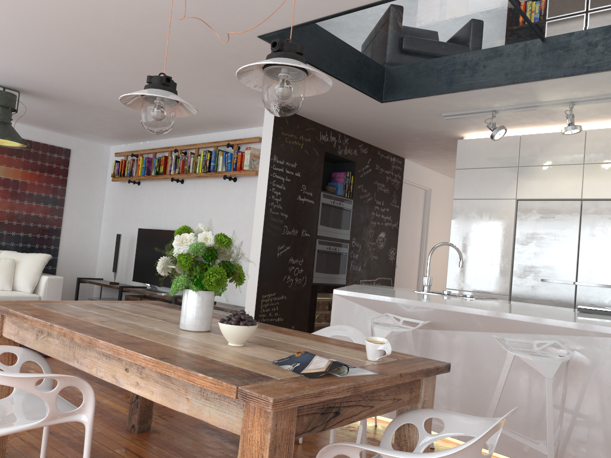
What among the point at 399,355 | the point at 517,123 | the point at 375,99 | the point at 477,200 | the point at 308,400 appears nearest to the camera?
the point at 308,400

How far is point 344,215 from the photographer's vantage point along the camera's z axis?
595 cm

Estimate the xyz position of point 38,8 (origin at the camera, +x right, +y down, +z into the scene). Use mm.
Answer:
(-1712, -1414, 3393)

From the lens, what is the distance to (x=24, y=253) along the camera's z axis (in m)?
6.27

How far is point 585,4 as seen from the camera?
3.28 meters

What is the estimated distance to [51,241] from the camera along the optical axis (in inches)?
292

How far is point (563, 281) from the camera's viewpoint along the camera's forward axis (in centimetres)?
461

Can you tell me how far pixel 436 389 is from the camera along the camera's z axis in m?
3.39

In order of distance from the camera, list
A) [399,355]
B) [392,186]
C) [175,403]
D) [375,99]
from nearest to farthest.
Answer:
[175,403], [399,355], [375,99], [392,186]

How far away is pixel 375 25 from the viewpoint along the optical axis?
384 centimetres

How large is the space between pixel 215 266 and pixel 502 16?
2.64 metres

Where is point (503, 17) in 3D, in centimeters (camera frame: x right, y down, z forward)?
(133, -142, 355)

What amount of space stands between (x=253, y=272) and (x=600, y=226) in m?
3.09

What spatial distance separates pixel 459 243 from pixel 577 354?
255cm

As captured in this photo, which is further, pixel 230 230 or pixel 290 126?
pixel 230 230

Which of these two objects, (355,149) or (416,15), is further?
(355,149)

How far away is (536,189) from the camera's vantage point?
489 cm

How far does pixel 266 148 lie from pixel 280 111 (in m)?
3.12

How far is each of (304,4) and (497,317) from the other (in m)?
2.12

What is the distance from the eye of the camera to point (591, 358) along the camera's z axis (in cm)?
278

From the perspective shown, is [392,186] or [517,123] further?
[392,186]

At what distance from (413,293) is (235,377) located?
2.67 m

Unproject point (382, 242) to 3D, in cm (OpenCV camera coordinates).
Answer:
(96, 17, 658)
